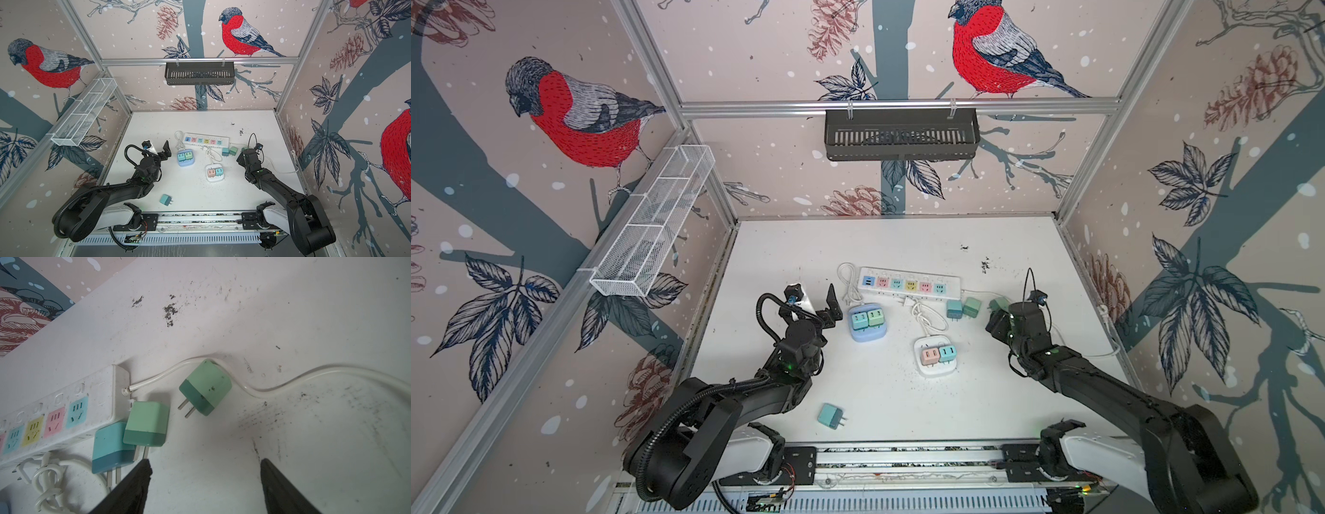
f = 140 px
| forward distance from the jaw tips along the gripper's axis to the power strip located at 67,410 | 10 centimetres |
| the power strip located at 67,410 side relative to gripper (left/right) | left |
